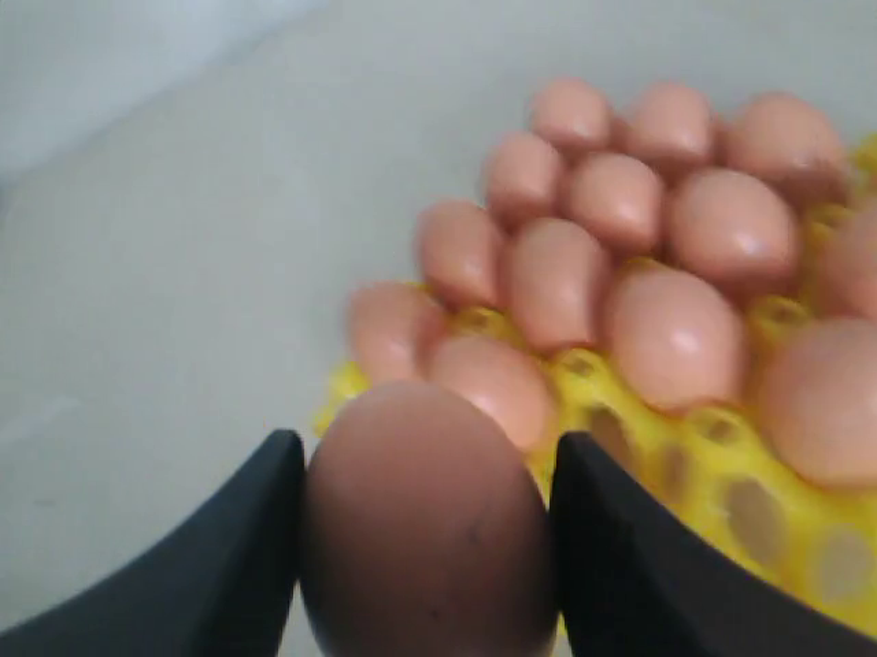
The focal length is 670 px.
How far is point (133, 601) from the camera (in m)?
0.069
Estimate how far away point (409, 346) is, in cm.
26.4
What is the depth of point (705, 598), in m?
0.071
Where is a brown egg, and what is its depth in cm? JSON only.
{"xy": [674, 334], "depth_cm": 21.6}
